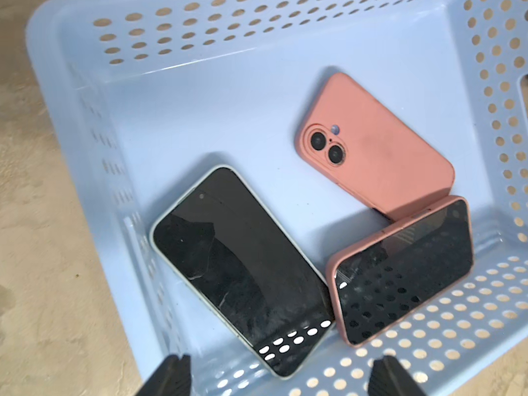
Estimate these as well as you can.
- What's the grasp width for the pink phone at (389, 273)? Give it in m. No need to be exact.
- 0.07 m
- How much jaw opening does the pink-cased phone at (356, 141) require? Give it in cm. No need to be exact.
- 7 cm
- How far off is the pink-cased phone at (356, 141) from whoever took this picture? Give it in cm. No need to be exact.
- 26 cm
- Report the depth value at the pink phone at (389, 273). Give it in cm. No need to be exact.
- 26 cm
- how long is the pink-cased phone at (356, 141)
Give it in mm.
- 131 mm
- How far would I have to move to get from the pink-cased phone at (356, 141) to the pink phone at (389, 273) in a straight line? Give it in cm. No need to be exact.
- 10 cm
